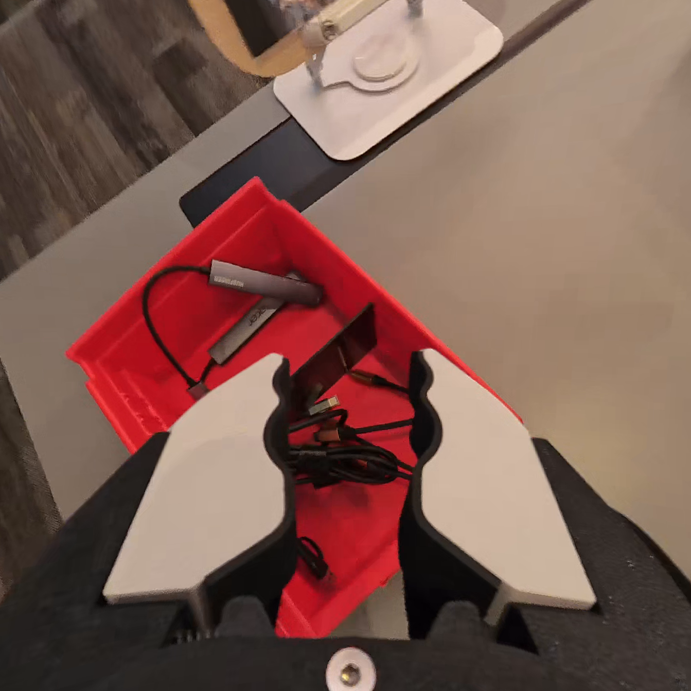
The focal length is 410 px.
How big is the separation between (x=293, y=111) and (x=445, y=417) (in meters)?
0.503

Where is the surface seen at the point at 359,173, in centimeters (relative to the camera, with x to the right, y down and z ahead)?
(1.5, -17.9, 46.2)

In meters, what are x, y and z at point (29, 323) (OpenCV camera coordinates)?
(-0.369, -0.021, 0.498)

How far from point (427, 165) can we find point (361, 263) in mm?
125

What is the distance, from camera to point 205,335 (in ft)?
1.394

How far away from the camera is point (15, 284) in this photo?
0.521 meters

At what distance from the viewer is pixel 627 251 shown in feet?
1.211

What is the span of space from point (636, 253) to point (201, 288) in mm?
387

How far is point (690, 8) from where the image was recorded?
435mm

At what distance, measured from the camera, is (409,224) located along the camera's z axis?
0.428m

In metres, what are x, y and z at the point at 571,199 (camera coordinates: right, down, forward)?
(0.212, -0.133, 0.397)

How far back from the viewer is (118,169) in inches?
63.93

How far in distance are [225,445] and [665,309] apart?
0.394m

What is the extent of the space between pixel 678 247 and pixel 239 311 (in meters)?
0.405

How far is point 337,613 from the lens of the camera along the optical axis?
10.94 inches

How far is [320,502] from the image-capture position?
0.354 metres

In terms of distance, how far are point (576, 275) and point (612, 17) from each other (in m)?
0.290

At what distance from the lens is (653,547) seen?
0.282 m
